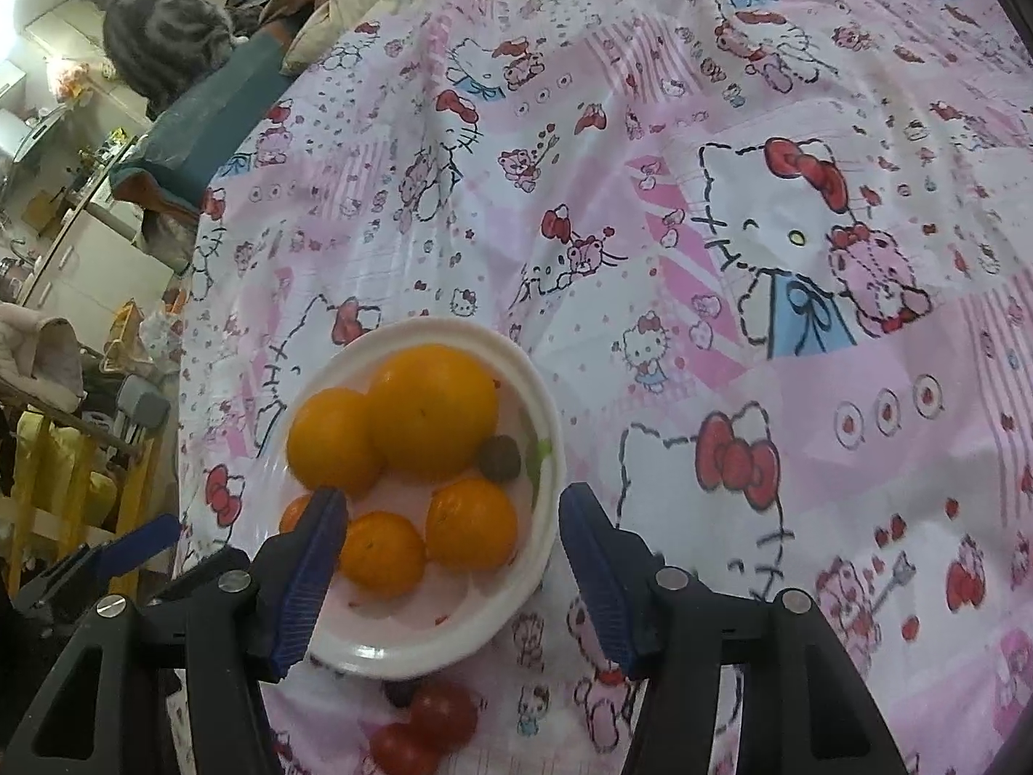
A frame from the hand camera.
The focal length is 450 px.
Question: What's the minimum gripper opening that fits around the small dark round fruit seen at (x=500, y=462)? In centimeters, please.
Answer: About 2.1 cm.

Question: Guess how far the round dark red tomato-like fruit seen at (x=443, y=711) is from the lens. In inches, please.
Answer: Maybe 6.3 in.

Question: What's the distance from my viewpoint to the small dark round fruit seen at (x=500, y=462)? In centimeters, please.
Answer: Somewhere near 20.2 cm.

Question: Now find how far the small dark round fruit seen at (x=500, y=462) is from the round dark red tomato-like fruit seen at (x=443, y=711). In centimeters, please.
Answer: Straight line: 12.0 cm.

